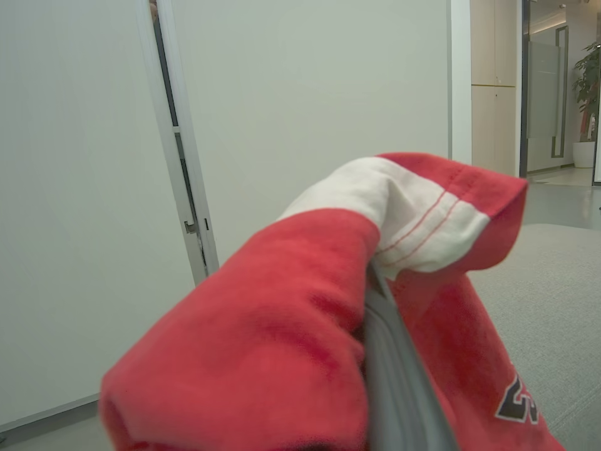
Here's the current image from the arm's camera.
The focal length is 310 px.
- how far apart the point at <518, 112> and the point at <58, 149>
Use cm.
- Around 403.4 cm, point to point.
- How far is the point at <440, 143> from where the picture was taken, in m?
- I'd say 1.166 m.
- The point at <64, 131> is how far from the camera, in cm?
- Looks like 76.3 cm.
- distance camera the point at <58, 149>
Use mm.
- Somewhere near 765 mm.
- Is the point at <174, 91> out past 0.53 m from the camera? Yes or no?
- Yes.
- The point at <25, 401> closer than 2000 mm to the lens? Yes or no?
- Yes.
